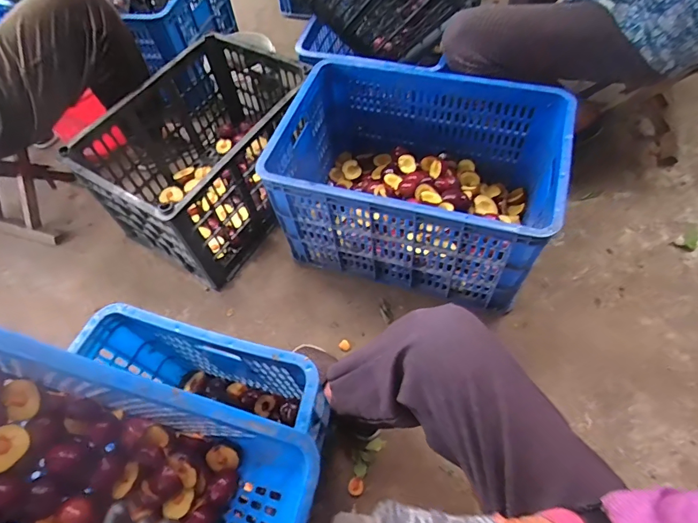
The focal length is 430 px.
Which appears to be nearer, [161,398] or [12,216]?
[161,398]

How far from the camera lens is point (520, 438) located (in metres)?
0.423

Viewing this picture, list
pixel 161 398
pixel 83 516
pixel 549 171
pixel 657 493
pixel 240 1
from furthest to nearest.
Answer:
pixel 240 1
pixel 549 171
pixel 83 516
pixel 161 398
pixel 657 493

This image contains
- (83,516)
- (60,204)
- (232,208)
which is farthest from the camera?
(60,204)

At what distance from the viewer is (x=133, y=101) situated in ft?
3.328

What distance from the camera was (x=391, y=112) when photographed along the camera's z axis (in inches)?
40.10

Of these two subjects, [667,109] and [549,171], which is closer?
[549,171]

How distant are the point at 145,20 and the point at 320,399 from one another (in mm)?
1057

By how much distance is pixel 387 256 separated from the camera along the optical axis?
2.963ft

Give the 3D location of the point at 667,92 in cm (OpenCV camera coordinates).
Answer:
(84.1, -44.7, 111.8)

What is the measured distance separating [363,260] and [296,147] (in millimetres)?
291

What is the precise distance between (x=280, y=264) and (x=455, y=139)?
0.520 meters

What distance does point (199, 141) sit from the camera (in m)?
1.188

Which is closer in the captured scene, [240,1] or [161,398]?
[161,398]

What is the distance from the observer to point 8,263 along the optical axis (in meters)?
1.119

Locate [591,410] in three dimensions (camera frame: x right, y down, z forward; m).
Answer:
(0.465, 0.286, 0.814)

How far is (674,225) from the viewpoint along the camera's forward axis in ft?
3.266

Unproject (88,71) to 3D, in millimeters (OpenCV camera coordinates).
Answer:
(-581, -425, 955)

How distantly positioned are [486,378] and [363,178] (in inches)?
30.32

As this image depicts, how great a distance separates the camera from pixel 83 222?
1.204 m

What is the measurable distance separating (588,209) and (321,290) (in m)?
0.659

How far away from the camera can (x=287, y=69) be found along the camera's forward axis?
1020 mm

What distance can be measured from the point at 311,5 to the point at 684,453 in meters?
1.233
